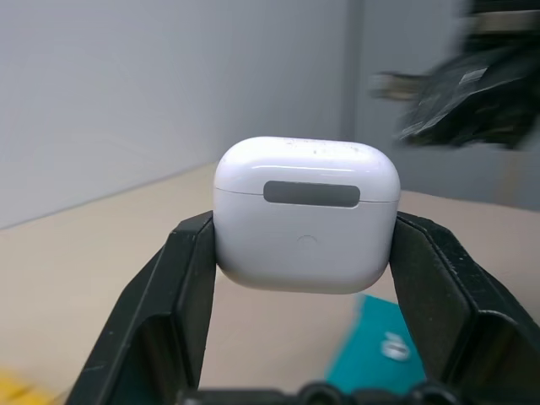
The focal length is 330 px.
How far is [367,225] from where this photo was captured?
86mm

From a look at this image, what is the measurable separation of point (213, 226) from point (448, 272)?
0.058 m

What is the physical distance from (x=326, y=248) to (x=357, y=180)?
0.064 ft

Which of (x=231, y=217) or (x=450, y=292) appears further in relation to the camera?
(x=231, y=217)

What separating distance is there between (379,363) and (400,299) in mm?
231

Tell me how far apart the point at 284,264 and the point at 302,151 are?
30 millimetres

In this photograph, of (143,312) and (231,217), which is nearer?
(143,312)

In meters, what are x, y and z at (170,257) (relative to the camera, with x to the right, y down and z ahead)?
(-0.022, 0.011, 0.071)

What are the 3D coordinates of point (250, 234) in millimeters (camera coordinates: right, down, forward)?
(-5, 8, 86)

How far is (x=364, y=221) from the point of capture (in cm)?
8.5

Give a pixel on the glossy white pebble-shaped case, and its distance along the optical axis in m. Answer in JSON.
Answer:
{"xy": [305, 213], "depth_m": 0.086}

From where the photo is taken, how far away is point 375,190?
83 millimetres

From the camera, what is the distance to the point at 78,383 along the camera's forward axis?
2.12 inches

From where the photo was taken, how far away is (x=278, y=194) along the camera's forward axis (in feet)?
0.277

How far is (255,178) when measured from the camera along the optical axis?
0.083m

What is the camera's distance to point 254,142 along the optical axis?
85mm

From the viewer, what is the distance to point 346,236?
87 mm
